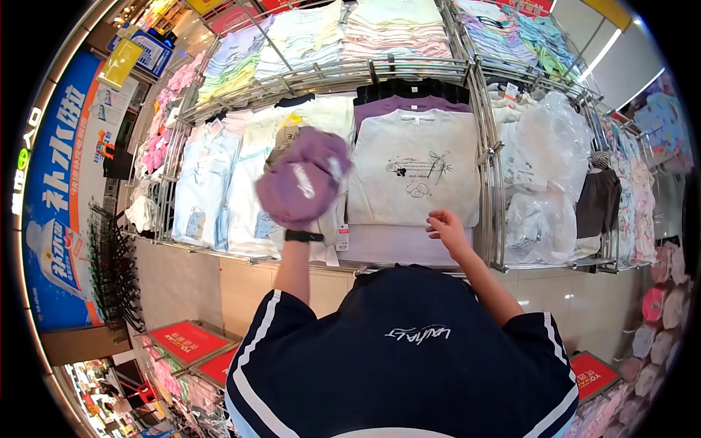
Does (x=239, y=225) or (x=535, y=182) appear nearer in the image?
(x=535, y=182)

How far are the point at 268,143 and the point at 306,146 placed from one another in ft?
1.702

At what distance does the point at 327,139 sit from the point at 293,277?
297mm

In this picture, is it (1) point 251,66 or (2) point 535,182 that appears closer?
(2) point 535,182

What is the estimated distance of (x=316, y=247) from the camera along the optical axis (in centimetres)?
72.6

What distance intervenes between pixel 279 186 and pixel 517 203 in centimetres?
66.2

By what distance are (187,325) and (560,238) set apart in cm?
294.8

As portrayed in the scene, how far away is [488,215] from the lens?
59.8 centimetres

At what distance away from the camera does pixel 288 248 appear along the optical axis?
460 mm

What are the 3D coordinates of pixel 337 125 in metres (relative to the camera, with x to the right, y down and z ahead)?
(-0.082, -0.368, 0.790)

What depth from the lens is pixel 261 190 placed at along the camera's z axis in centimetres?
45.8

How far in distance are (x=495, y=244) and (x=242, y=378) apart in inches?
27.81

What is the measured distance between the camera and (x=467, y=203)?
655 mm

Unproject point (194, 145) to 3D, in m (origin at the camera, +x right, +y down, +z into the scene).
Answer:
(-0.941, -0.441, 0.971)

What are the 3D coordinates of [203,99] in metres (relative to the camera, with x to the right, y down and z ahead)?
(-0.937, -0.746, 0.951)

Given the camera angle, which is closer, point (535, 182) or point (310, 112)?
point (535, 182)

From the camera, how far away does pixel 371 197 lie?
0.760 metres

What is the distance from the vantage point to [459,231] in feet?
1.533

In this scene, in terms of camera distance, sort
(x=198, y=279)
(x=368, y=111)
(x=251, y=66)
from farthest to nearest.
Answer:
(x=198, y=279) > (x=251, y=66) > (x=368, y=111)

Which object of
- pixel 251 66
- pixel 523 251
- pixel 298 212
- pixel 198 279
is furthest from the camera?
pixel 198 279

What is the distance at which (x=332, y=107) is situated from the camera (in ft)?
2.652

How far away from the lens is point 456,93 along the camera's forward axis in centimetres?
71.0

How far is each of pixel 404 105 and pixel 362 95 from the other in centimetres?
18.0
